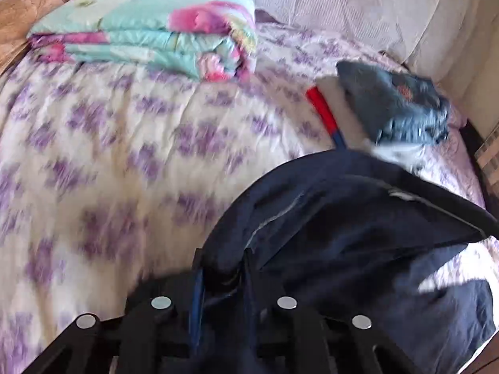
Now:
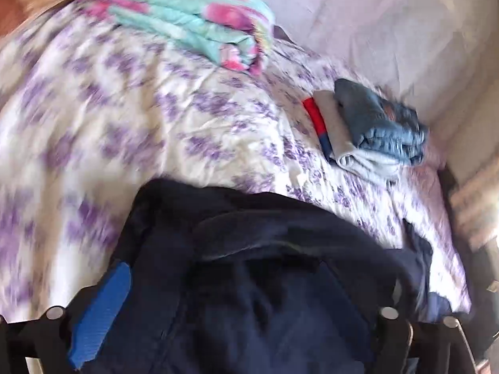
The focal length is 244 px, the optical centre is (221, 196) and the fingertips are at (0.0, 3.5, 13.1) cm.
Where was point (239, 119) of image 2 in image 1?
[233, 151]
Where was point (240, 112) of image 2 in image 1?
[233, 141]
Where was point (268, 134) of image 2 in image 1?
[270, 159]
